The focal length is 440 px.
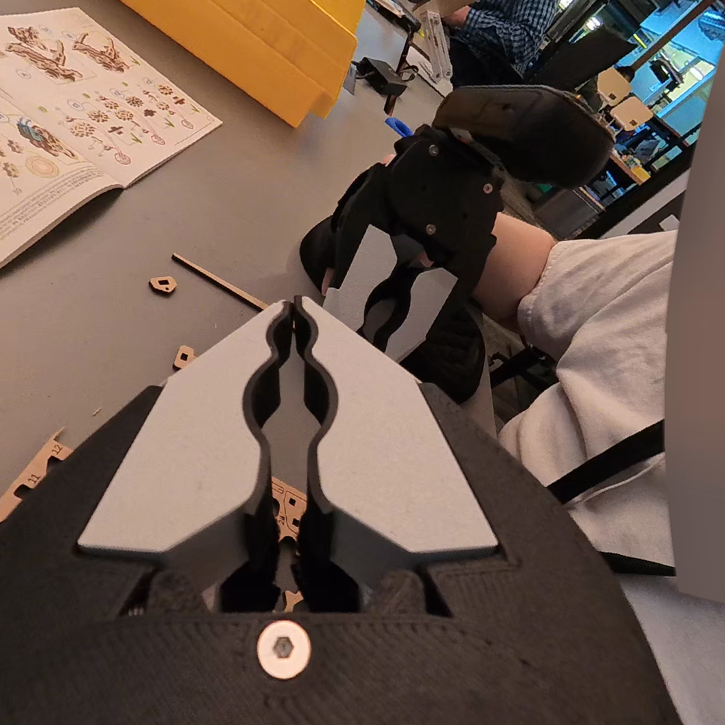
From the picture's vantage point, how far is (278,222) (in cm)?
34.0

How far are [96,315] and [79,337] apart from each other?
0.016 metres

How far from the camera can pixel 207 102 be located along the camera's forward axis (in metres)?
0.368

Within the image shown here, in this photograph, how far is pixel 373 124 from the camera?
0.627m

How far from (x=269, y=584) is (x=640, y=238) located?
396 millimetres

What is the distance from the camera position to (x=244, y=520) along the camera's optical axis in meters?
0.069

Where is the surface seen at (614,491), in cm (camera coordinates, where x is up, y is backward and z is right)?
(-7.6, -29.6, 14.6)

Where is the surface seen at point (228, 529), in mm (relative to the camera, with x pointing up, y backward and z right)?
(-26, -68, -22)

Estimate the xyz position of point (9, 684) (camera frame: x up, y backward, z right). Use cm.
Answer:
(-3.5, -4.4, -3.8)

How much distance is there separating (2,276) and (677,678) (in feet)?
1.198

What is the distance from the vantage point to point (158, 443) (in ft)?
0.255

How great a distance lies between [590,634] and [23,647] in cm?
7.0

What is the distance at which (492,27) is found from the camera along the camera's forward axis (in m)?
1.700

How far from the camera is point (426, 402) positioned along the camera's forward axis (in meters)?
0.095

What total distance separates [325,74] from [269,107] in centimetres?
6.6

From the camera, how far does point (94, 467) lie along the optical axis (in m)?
0.072

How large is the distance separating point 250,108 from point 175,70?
0.076m

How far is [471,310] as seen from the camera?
475 millimetres
